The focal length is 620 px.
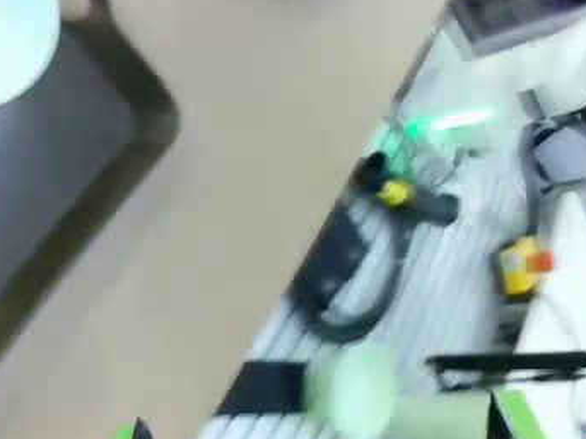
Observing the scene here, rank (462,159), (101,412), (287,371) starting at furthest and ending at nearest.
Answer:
(462,159) > (287,371) > (101,412)

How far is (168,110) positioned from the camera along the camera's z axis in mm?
404

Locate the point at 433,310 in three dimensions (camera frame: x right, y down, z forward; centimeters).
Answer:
(20.4, 13.2, 88.3)

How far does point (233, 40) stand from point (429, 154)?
19.32 inches

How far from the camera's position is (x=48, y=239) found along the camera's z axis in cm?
35.4

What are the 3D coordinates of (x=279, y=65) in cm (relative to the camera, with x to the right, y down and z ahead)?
(-1.1, -13.0, 51.3)

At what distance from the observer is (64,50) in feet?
1.227

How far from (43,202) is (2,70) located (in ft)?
0.311

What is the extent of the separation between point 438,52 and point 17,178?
74.3 centimetres

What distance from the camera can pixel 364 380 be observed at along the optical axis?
2.280ft

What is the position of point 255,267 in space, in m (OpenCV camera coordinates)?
(-0.029, 0.037, 0.475)

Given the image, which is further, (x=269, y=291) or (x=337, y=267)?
(x=337, y=267)

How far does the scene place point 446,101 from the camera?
887 mm

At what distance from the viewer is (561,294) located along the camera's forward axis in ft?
3.472

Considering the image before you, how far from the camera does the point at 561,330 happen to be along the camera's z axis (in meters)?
1.038

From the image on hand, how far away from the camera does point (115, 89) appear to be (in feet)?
1.308

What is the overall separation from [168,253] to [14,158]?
12.7cm

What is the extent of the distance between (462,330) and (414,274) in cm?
15.8

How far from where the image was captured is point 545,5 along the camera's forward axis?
9.526 feet

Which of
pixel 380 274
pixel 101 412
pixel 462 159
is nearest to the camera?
pixel 101 412

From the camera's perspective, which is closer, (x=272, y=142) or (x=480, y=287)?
(x=272, y=142)

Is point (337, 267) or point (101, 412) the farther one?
point (337, 267)

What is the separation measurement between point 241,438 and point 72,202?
35.6 cm
